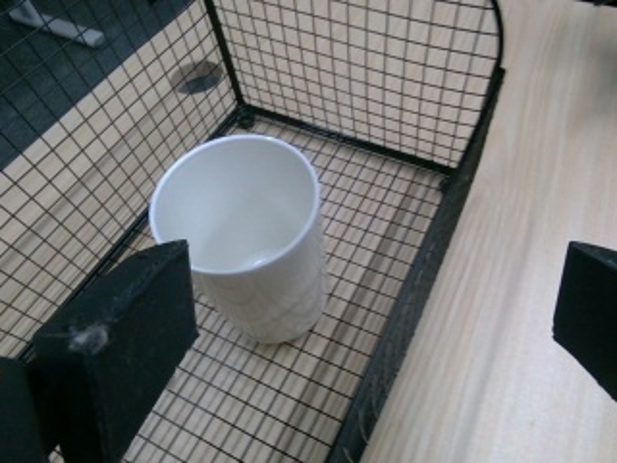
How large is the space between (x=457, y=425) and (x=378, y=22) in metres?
0.382

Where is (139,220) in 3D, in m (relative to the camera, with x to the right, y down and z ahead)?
(-0.123, -0.008, 0.314)

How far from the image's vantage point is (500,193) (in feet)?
0.973

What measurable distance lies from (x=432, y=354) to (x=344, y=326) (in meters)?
0.055

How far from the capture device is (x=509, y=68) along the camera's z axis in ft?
1.206

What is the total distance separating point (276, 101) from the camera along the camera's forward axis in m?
0.379

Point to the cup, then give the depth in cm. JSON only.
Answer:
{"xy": [243, 236], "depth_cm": 26.3}

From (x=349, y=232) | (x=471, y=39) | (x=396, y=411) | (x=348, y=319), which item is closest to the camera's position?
(x=396, y=411)

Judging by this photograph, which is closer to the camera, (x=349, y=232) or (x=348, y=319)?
(x=348, y=319)

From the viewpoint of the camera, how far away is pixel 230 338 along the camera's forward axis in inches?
10.20

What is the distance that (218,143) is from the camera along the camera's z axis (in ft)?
0.650

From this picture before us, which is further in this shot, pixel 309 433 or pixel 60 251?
pixel 60 251

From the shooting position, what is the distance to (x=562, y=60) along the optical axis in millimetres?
366

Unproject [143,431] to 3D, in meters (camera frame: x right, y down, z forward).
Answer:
(-0.091, 0.110, 0.237)

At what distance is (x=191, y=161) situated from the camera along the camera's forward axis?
0.653 ft

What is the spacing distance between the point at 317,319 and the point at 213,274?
4.12 inches

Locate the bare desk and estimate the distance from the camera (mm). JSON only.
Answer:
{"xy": [546, 174], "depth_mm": 302}

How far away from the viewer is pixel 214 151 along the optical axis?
0.202 m

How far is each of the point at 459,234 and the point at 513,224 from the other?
3.9cm
